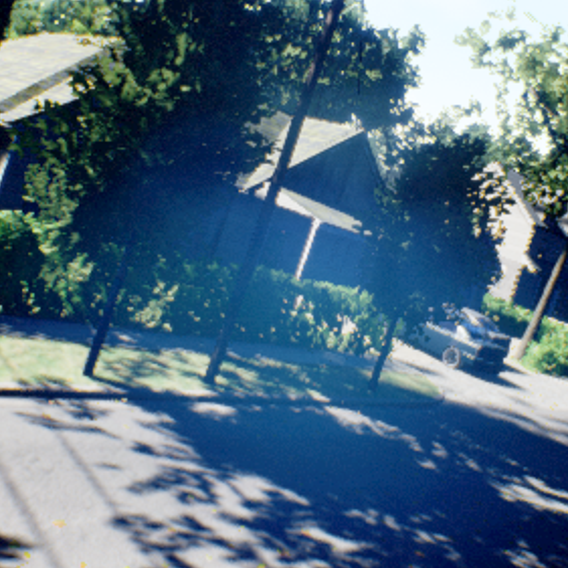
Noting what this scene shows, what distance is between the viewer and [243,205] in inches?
1087

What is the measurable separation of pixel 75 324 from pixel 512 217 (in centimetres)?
4624

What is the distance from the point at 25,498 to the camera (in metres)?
7.48

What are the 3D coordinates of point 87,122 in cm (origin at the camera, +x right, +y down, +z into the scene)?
(-290, -247, 976)

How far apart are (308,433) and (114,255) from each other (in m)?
5.35

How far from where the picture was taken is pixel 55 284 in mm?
12940

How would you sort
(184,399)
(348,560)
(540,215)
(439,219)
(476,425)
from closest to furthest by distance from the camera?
1. (348,560)
2. (184,399)
3. (439,219)
4. (476,425)
5. (540,215)

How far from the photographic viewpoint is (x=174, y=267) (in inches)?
572

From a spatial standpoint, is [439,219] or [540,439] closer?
[439,219]

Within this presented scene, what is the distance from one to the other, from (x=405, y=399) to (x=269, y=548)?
8513 millimetres

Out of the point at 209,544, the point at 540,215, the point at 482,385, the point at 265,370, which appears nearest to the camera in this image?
the point at 209,544

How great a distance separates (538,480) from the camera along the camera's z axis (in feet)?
44.4

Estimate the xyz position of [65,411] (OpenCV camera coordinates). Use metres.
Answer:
(-3.00, 1.69, 9.84)

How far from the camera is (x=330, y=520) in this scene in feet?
29.6

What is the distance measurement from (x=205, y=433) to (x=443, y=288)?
21.6ft

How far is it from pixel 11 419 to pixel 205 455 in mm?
2588

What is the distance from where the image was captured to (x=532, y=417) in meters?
18.7

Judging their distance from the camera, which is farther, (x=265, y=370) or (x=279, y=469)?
(x=265, y=370)

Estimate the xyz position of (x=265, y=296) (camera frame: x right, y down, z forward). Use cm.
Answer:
(-37, 20, 1632)

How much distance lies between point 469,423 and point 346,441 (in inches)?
202

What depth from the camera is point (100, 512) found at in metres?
7.63

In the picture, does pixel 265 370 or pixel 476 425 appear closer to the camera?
pixel 265 370

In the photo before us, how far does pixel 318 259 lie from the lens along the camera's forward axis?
31182mm
